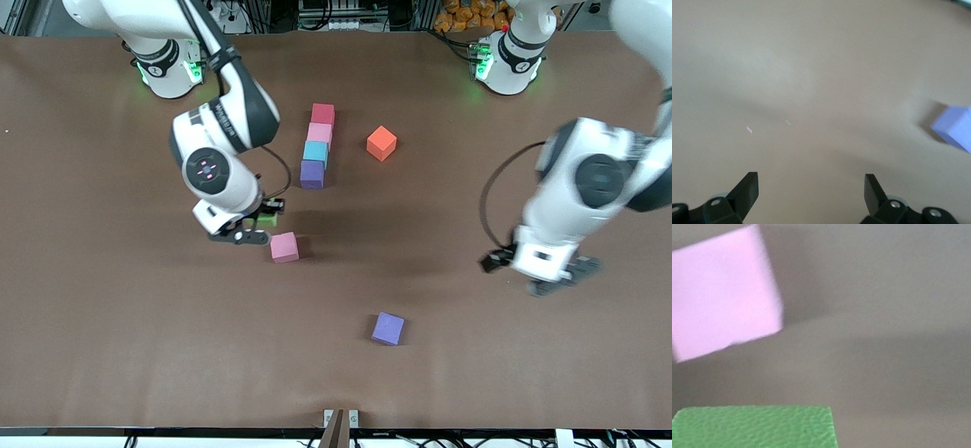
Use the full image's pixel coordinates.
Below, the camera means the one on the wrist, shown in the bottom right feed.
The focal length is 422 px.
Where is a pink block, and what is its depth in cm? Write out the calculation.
Pixel: (713, 305)
Opposite edges: (697, 242), (731, 344)
Apparent span = √((731 - 697)² + (344 - 242)²) = 108 px
Real span ≈ 5.8 cm
Depth = focal length × real span / apparent span = 422 × 5.8 / 108 = 22.7 cm
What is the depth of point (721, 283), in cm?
22.7
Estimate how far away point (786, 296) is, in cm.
28.9
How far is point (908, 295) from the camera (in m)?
0.29
